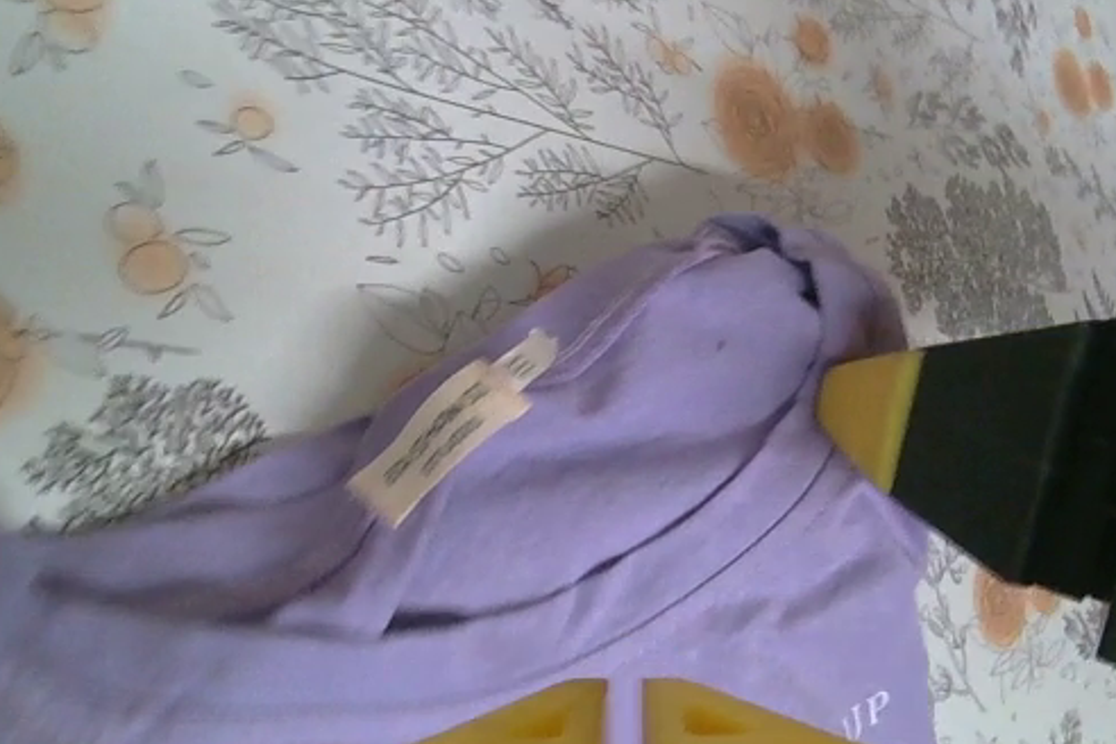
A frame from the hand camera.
Give me the depth of the label at 477,402. In cm, please. No need to be exact. Don't use digits.
Answer: nineteen centimetres
Give me the longest visible dimension of the label at 477,402. In cm, please. No need to be exact. Don't use digits.
Answer: four centimetres
how far away is the t-shirt at 98,697 from the label at 477,402
In cm, please. No need to be exact. Don't use digits.
Answer: nine centimetres
